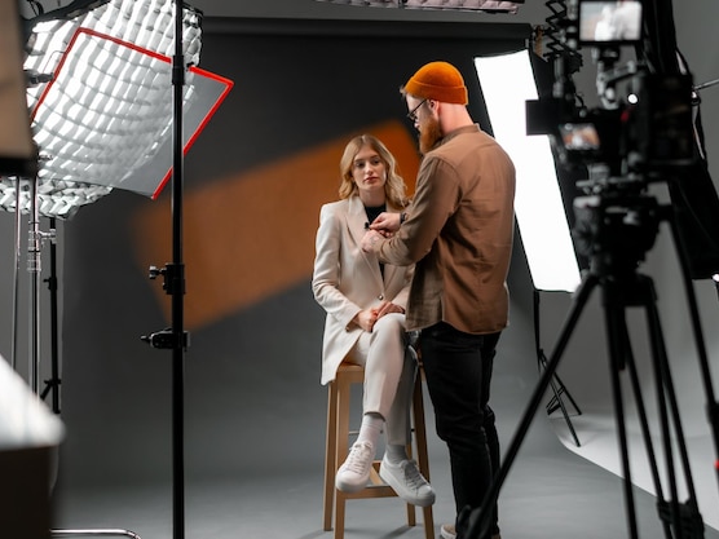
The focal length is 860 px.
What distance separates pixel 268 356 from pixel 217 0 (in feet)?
5.44

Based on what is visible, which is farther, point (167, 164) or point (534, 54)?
point (534, 54)

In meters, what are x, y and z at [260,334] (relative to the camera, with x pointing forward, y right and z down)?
(3.81, -0.44, 0.29)

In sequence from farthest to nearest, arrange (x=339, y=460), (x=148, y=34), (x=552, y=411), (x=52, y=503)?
(x=552, y=411)
(x=339, y=460)
(x=148, y=34)
(x=52, y=503)

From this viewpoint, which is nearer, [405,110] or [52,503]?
[52,503]

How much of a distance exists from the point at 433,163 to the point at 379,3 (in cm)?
45

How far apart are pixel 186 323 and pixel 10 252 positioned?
88 centimetres

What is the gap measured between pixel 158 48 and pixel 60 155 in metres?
0.35

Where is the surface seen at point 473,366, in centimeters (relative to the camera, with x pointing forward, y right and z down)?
(233, 31, 26)

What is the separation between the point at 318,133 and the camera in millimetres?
3912

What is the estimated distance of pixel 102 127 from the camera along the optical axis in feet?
6.60

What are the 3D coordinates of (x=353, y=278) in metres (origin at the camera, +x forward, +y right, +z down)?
(2.88, -0.02, 0.03)

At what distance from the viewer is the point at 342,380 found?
2.71 metres

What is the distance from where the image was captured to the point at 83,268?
3711 mm

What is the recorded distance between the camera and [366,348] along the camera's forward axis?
2715 mm

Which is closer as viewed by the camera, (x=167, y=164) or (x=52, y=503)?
(x=52, y=503)

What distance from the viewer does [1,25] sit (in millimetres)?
514

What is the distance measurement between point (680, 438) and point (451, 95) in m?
1.31

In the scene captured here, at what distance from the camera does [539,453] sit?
381 cm

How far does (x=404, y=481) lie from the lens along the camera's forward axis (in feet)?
8.27

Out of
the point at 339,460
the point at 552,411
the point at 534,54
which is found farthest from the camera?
the point at 552,411

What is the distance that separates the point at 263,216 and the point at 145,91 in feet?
5.96

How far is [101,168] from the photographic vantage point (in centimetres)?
210
